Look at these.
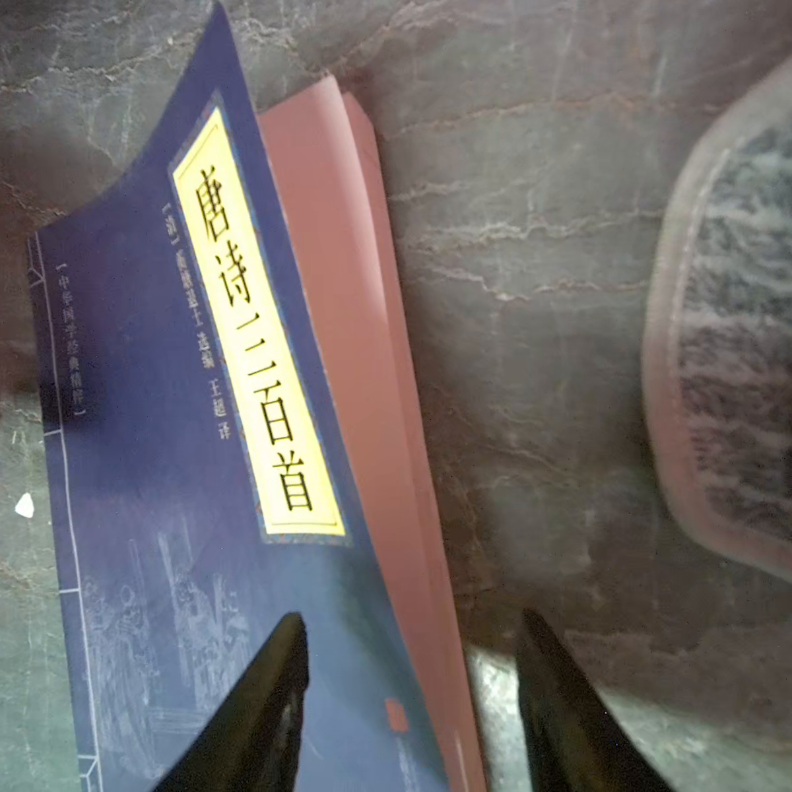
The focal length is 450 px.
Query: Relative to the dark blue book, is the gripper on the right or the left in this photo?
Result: right
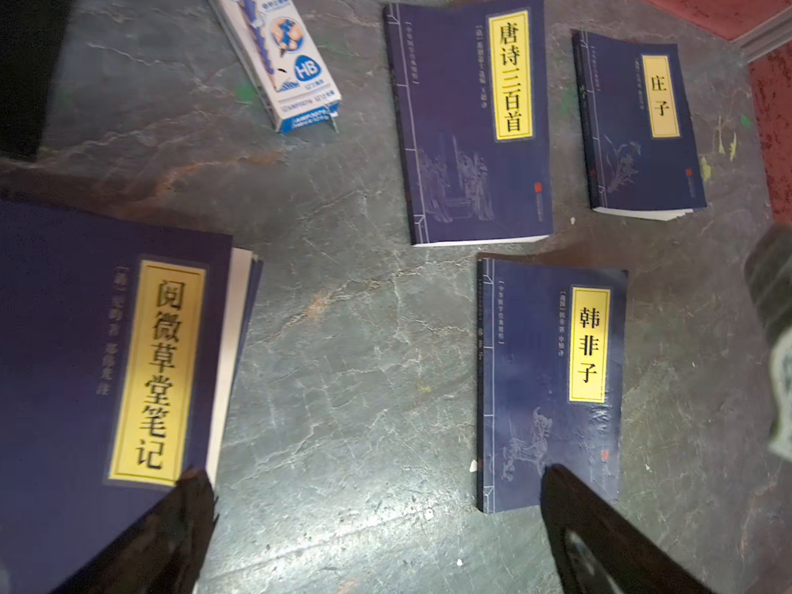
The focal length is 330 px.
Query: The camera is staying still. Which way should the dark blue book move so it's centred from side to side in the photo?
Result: left
